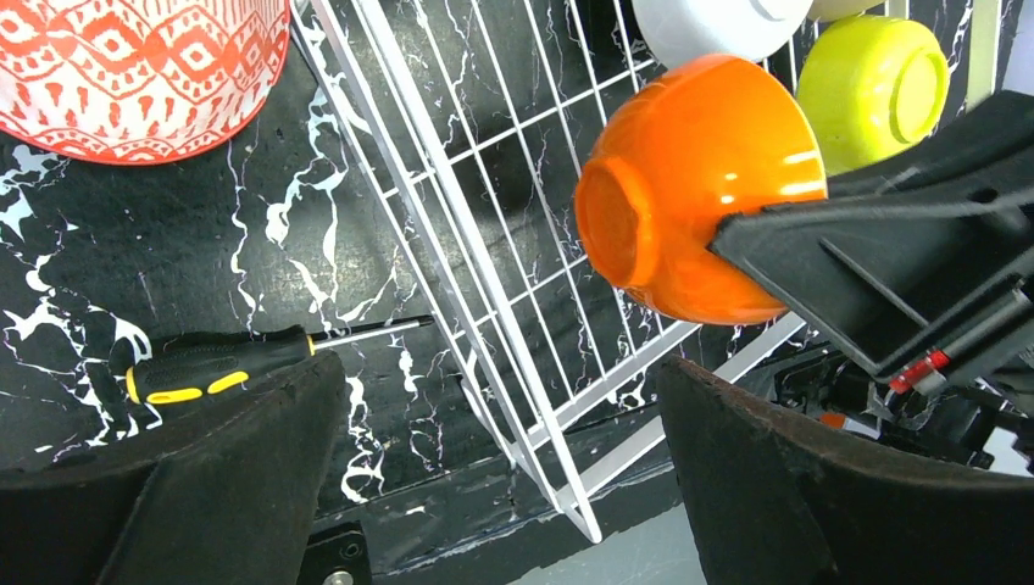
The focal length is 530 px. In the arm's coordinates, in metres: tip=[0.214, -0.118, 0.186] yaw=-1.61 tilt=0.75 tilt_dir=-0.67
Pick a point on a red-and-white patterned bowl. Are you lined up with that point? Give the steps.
Red-and-white patterned bowl: at (138, 78)
Where the gripper would land if lowered vertically: (354, 250)
Gap right in the picture ≈ -0.087 m
Gap up in the picture ≈ 0.085 m
Picture right, in the arm's axes = (cos(yaw), sin(yaw)) = (cos(-1.61), sin(-1.61)) = (-0.039, -0.999)
Picture up, in the arm's axes = (-sin(yaw), cos(yaw)) = (0.999, -0.039)
Move = gap right × picture right + gap up × picture up = -0.087 × (-0.039, -0.999) + 0.085 × (0.999, -0.039) = (0.088, 0.084) m
New position = tip + move = (0.214, -0.118) + (0.088, 0.084) = (0.302, -0.034) m
Length of the move = √(0.088² + 0.084²) = 0.122 m
Lined up (within 0.02 m)? 0.122 ≥ 0.02, so no
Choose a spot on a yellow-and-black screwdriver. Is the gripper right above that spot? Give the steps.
Yellow-and-black screwdriver: at (192, 372)
Where the gripper would land if lowered vertically: (354, 250)
Gap right in the picture ≈ -0.086 m
Gap up in the picture ≈ -0.046 m
Picture right, in the arm's axes = (cos(yaw), sin(yaw)) = (cos(-1.61), sin(-1.61)) = (-0.039, -0.999)
Picture up, in the arm's axes = (-sin(yaw), cos(yaw)) = (0.999, -0.039)
Move = gap right × picture right + gap up × picture up = -0.086 × (-0.039, -0.999) + (-0.046) × (0.999, -0.039) = (-0.043, 0.088) m
New position = tip + move = (0.214, -0.118) + (-0.043, 0.088) = (0.171, -0.030) m
Length of the move = √((-0.043)² + 0.088²) = 0.098 m
Lined up (within 0.02 m)? 0.098 ≥ 0.02, so no
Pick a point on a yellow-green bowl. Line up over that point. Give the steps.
Yellow-green bowl: at (873, 73)
Where the gripper would land if lowered vertically: (354, 250)
Gap right in the picture ≈ 0.306 m
Gap up in the picture ≈ 0.101 m
Picture right, in the arm's axes = (cos(yaw), sin(yaw)) = (cos(-1.61), sin(-1.61)) = (-0.039, -0.999)
Picture up, in the arm's axes = (-sin(yaw), cos(yaw)) = (0.999, -0.039)
Move = gap right × picture right + gap up × picture up = 0.306 × (-0.039, -0.999) + 0.101 × (0.999, -0.039) = (0.089, -0.310) m
New position = tip + move = (0.214, -0.118) + (0.089, -0.310) = (0.303, -0.428) m
Length of the move = √(0.089² + (-0.310)²) = 0.323 m
Lined up to begin with (within 0.02 m)? 0.323 ≥ 0.02, so no
